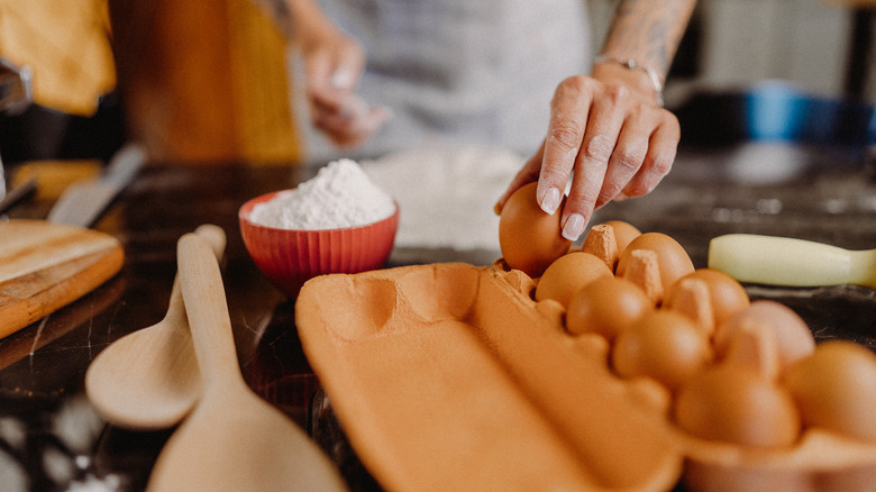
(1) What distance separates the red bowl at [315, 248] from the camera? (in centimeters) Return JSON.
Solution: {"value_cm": 48.7}
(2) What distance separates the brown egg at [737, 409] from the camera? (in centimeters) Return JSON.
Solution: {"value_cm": 29.4}
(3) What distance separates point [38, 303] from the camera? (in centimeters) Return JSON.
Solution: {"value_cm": 49.8}
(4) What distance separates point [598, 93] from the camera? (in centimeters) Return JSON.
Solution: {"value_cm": 52.6}
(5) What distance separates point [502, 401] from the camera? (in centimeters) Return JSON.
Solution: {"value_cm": 37.4}
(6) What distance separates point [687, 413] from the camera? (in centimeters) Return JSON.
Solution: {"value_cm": 30.4}
